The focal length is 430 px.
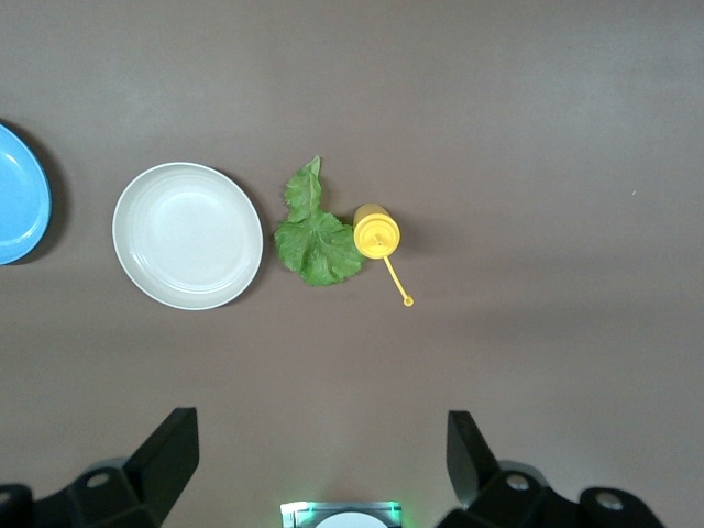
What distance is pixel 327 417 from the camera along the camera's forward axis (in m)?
0.649

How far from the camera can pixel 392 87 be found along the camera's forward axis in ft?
1.757

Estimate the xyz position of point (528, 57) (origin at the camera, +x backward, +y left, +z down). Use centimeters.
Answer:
(-52.6, -21.6, -25.9)

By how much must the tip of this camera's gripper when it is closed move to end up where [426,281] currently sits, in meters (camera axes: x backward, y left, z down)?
(-0.433, -0.111, -0.038)

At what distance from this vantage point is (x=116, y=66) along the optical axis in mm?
532

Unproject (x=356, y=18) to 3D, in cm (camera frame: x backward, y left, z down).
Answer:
(-51.7, -0.3, -30.3)

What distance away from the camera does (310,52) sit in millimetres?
527

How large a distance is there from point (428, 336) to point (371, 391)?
0.121m

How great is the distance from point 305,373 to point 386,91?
0.408 m

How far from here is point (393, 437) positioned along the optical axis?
25.85 inches

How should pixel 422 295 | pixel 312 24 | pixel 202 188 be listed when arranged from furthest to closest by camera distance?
pixel 422 295 > pixel 202 188 > pixel 312 24

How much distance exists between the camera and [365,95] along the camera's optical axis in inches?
21.20

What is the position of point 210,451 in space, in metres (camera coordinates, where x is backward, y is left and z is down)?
(-0.665, 0.227, 0.292)

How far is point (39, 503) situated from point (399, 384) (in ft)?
1.841

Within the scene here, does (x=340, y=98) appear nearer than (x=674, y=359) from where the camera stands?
Yes

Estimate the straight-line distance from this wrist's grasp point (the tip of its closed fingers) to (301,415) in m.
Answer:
0.518

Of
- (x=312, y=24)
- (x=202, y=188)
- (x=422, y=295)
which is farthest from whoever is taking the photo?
(x=422, y=295)

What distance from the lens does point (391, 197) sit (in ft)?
1.868

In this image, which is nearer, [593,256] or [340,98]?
[340,98]

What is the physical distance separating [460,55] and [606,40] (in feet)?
0.593

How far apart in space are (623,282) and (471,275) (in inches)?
8.49

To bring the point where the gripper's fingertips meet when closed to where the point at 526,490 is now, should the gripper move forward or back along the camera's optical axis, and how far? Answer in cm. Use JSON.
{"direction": "back", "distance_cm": 6.3}

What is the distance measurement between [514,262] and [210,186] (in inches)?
16.67

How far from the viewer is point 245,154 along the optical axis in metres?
0.557

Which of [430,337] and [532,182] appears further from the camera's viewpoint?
[430,337]

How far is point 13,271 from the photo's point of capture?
1.959ft

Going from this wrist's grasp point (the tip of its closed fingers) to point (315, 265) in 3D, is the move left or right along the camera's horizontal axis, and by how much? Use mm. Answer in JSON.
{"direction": "left", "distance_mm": 42}
